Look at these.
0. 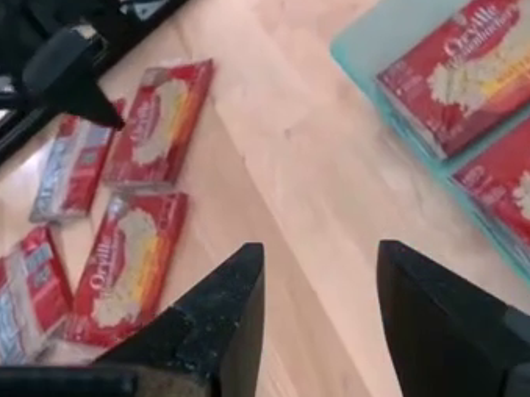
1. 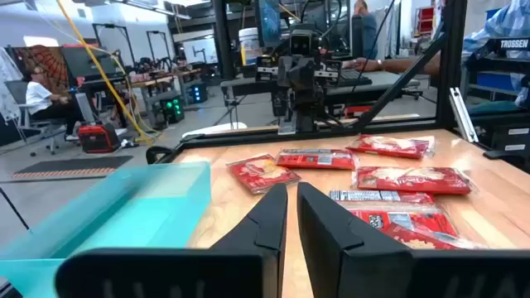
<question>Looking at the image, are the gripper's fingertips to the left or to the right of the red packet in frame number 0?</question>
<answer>right</answer>
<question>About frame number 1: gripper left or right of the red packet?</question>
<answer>left</answer>
